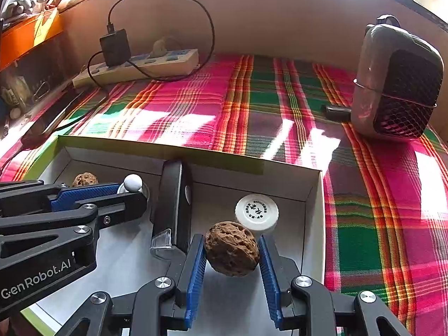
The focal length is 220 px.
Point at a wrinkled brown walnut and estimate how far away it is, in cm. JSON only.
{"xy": [232, 251], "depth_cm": 10.1}
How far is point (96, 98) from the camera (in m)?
0.286
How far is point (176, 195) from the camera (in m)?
0.126
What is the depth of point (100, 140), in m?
0.157
